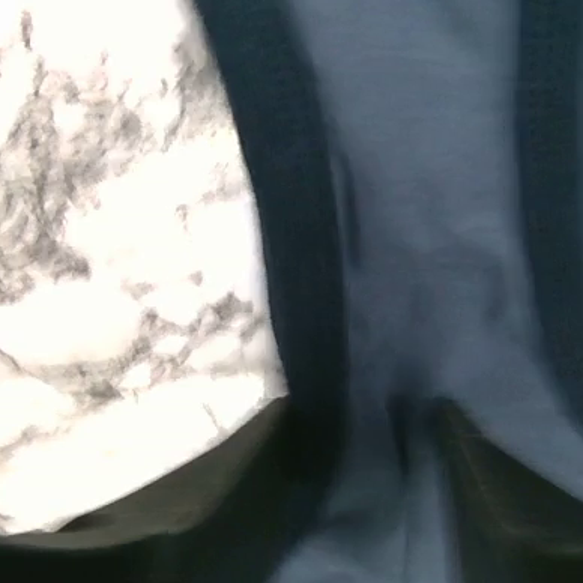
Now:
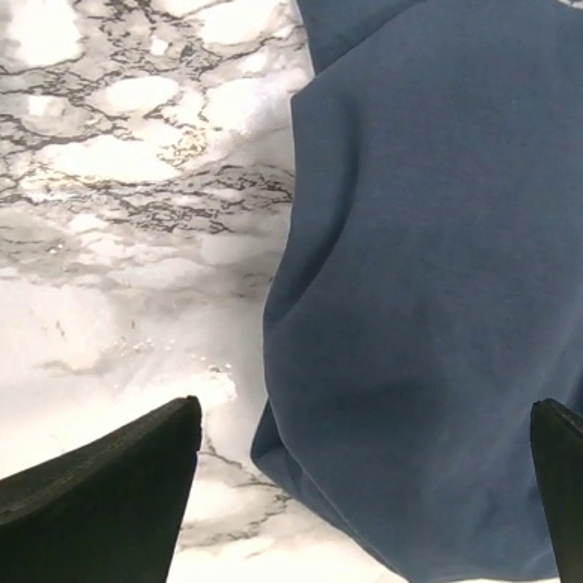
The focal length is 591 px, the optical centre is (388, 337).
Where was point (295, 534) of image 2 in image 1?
out of view
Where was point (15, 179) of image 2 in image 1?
out of view
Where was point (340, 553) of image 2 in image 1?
out of view
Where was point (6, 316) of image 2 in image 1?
out of view
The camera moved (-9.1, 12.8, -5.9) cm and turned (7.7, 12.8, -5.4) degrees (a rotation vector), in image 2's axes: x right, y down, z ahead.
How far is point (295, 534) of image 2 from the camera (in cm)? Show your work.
Match in image 1: out of view, so can't triangulate
Estimated depth ≈ 24.0 cm
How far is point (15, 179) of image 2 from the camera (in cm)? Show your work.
Match in image 1: out of view, so can't triangulate
Estimated depth ≈ 18.4 cm
